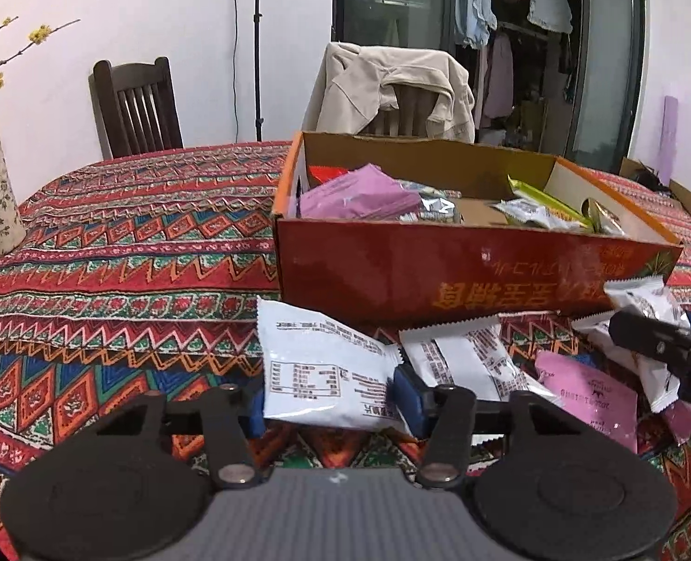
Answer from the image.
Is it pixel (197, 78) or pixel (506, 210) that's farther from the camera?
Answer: Pixel (197, 78)
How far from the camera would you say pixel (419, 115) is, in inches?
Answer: 42.3 in
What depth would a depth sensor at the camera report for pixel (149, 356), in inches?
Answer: 6.8 in
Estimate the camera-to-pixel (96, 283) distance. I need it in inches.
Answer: 8.9 in
